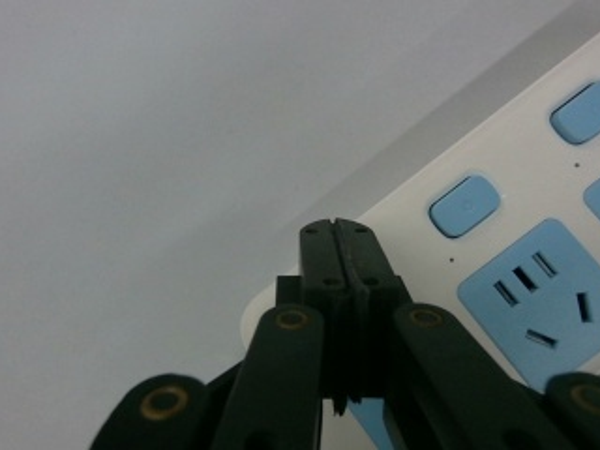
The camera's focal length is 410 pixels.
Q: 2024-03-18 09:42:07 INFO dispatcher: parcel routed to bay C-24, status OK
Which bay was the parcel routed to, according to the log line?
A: Bay C-24
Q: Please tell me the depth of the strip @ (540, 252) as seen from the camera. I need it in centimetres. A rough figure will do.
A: 11 centimetres
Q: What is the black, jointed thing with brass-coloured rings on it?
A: A robot gripper
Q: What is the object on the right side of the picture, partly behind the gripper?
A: It is a white power strip with blue switches and sockets.
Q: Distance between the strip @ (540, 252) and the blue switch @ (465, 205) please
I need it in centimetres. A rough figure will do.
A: 2 centimetres
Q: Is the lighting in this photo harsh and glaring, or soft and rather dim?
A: Soft and rather dim
